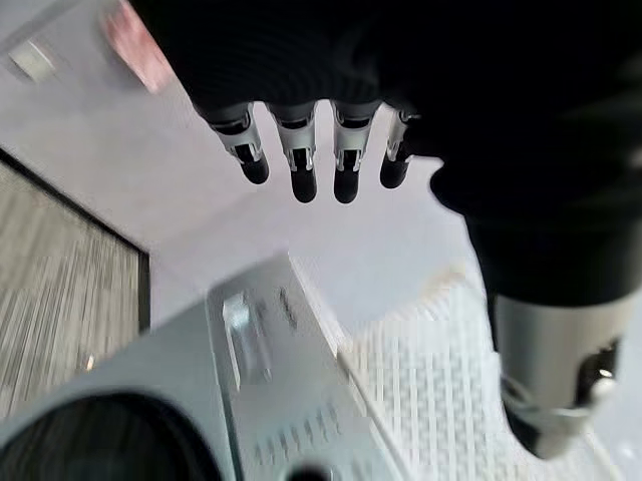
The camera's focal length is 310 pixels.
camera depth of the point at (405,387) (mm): 300
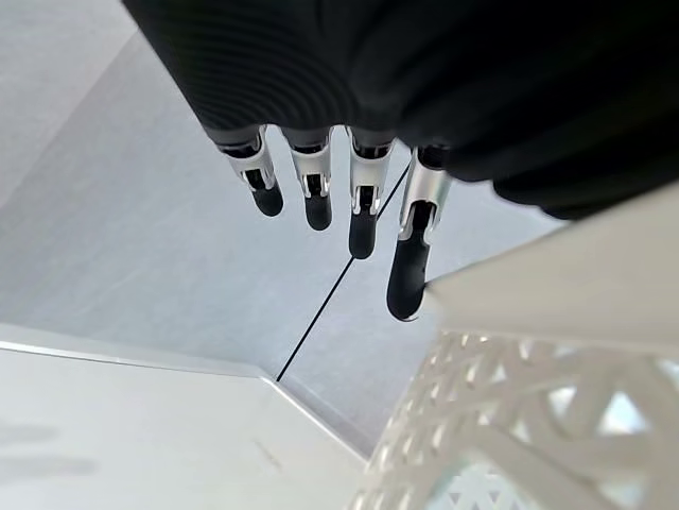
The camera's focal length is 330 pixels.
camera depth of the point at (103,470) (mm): 161
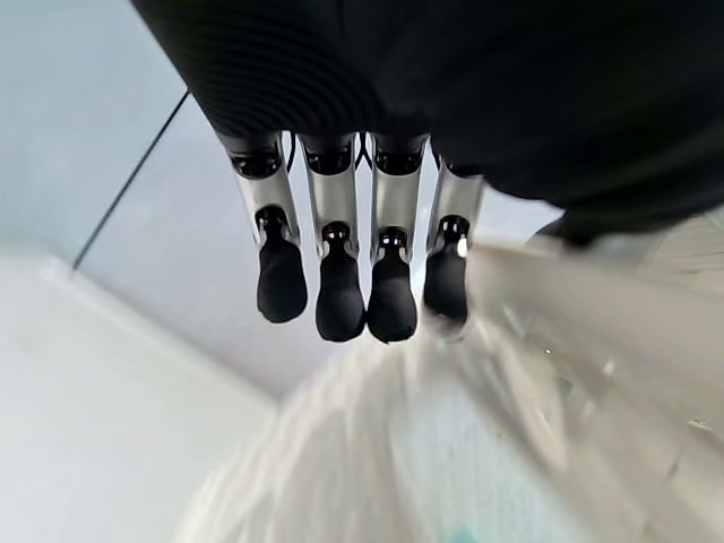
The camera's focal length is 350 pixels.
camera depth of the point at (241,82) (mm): 65
